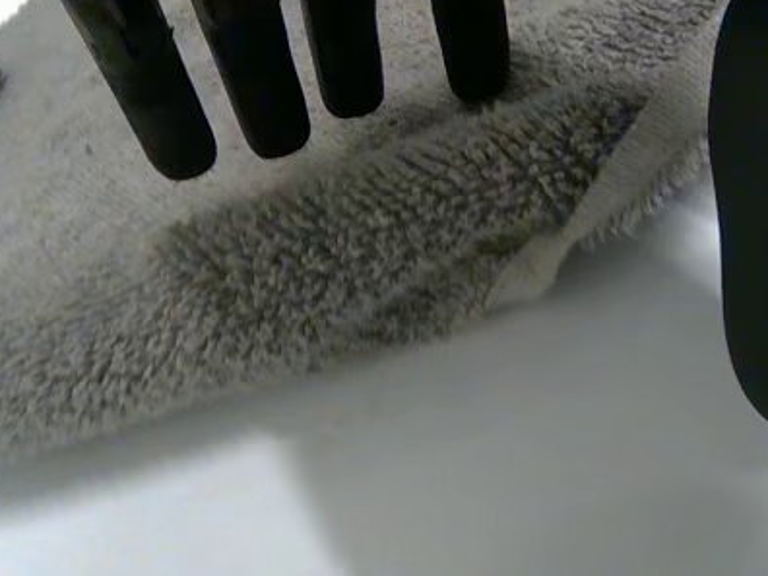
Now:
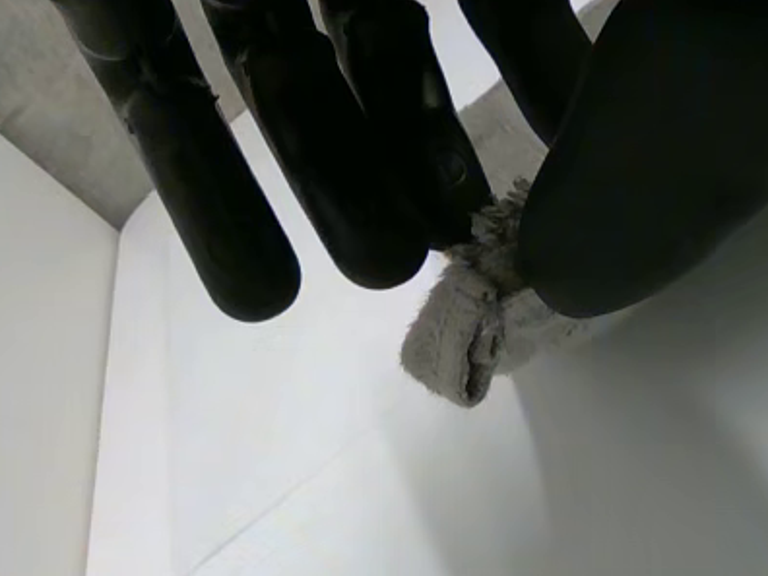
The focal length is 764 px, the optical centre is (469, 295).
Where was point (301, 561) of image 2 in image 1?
out of view
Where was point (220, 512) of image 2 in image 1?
out of view
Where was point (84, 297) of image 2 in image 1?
out of view
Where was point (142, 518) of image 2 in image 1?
out of view
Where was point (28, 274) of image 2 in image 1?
out of view
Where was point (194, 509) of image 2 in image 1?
out of view
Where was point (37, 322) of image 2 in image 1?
out of view
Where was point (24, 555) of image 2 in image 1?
out of view
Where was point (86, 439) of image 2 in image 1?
out of view
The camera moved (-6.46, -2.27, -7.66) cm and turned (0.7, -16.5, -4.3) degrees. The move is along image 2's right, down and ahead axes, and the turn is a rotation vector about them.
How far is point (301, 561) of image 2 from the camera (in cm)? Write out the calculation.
In image 1: out of view, so can't triangulate
Depth ≈ 31.8 cm
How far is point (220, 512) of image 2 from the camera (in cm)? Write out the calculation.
In image 1: out of view, so can't triangulate
Depth ≈ 37.6 cm
